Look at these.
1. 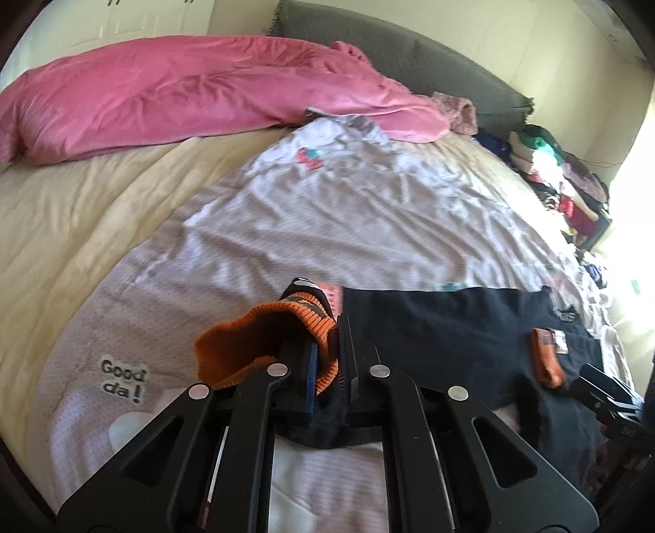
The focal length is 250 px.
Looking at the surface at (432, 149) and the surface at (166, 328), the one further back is the surface at (432, 149).
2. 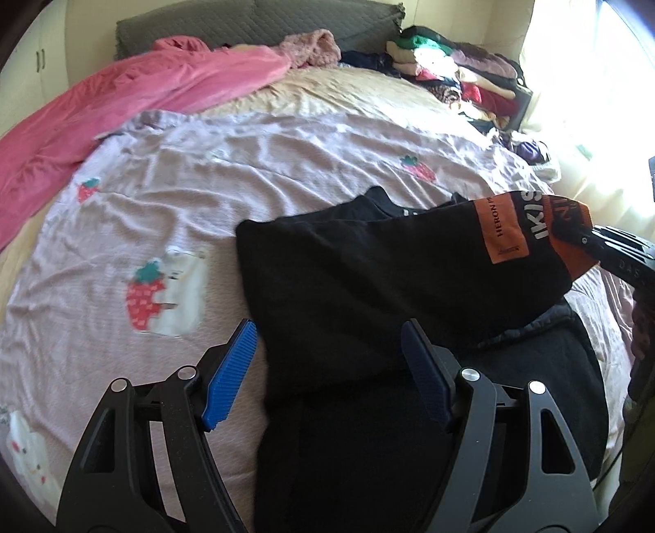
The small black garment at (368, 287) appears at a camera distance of 185 millimeters.
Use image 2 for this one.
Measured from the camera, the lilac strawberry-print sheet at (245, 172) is 293 millimeters away.
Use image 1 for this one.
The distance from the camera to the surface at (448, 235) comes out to 340 millimeters.
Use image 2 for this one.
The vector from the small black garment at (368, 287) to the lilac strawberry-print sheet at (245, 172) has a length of 215 millimeters.
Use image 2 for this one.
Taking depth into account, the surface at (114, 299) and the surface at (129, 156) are 352 millimeters apart.
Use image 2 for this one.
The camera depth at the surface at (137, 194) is 267 millimeters.
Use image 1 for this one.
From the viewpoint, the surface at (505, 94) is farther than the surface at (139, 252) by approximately 1069 millimeters.
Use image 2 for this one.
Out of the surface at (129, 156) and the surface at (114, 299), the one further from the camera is the surface at (129, 156).
